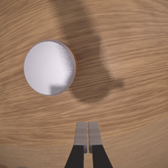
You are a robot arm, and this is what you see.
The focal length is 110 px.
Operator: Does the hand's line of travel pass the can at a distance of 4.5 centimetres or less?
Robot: no
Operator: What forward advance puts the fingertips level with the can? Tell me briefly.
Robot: Looking down the gripper's axis, the fingertips are behind the can by 6.6 centimetres.
